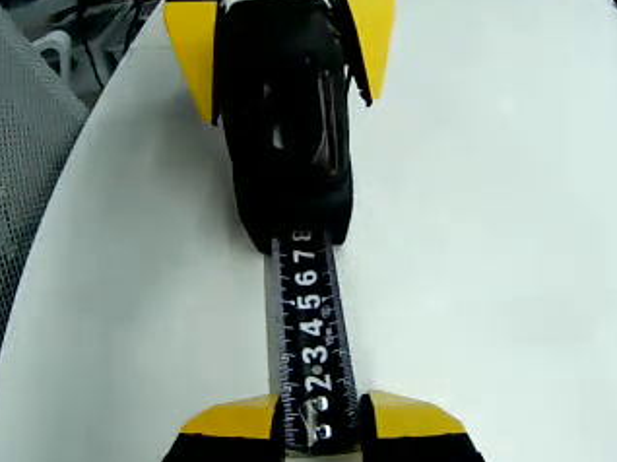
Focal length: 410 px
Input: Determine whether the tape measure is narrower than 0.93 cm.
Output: no
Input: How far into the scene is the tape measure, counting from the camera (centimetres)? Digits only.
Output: 12.0
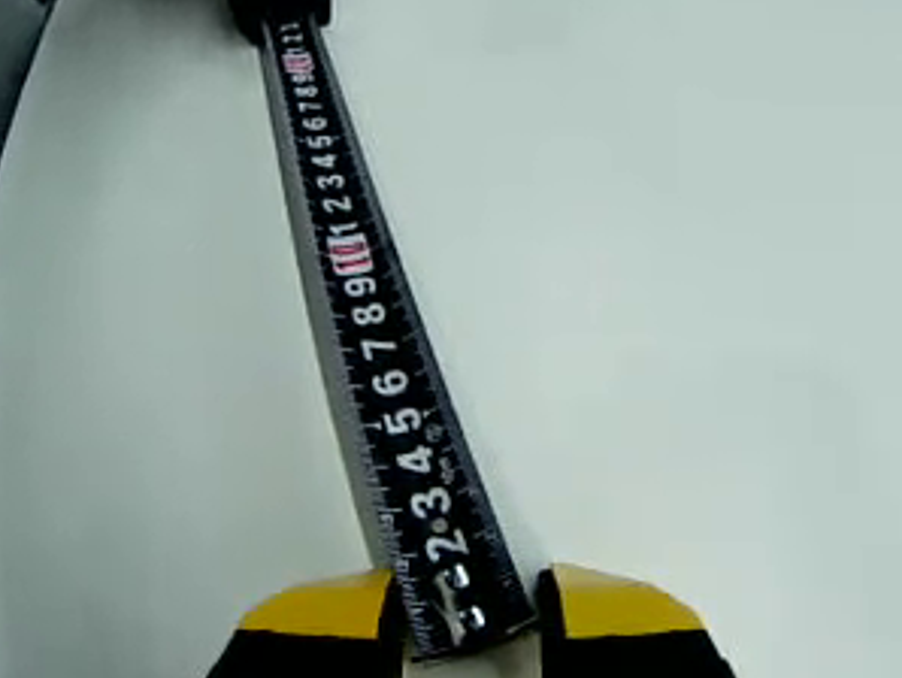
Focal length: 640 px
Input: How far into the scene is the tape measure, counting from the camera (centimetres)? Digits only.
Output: 13.7
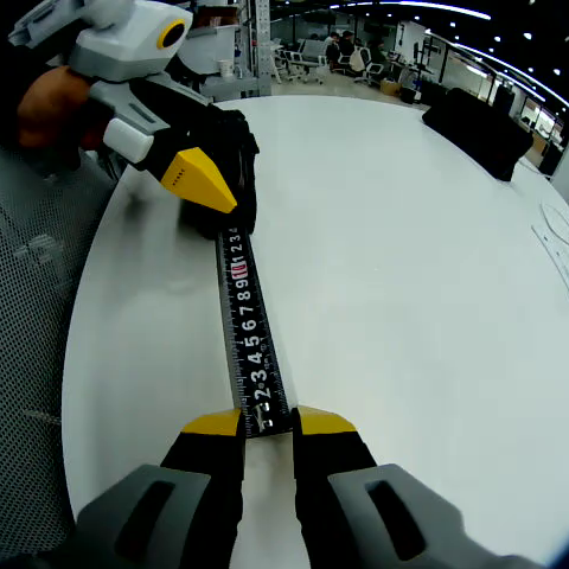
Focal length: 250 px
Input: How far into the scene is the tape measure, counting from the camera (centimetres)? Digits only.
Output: 12.7
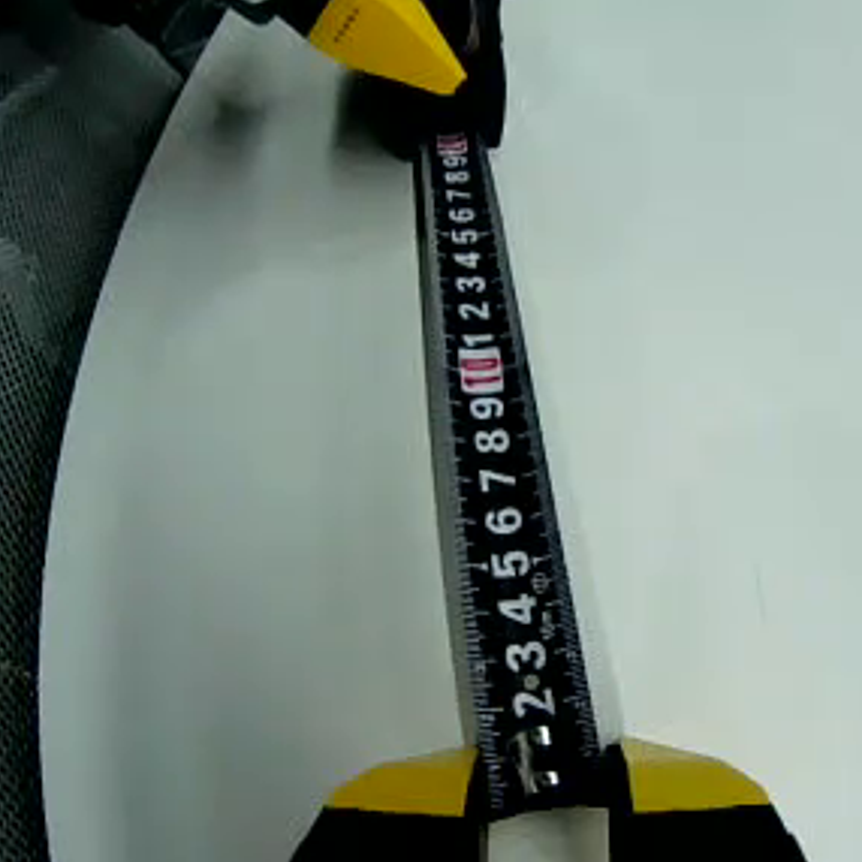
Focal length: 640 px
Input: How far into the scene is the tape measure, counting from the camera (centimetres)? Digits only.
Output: 12.8
